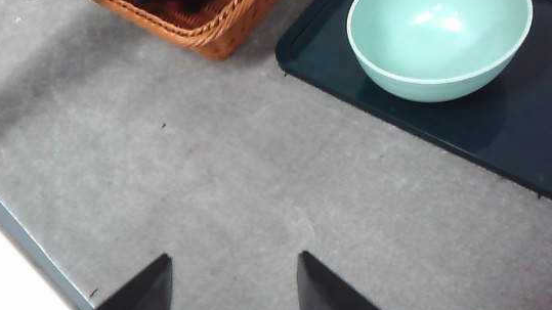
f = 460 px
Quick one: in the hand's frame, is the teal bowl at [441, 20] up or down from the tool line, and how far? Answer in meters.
Up: 0.039 m.
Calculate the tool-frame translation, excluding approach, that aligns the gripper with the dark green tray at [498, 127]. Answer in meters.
Right: 0.189 m, down: 0.028 m.
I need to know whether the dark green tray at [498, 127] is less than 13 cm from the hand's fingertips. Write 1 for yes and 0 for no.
0
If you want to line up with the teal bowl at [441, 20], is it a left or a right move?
Right.
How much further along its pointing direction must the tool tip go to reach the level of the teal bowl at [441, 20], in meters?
~0.291 m.
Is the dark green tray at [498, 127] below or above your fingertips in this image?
Above.
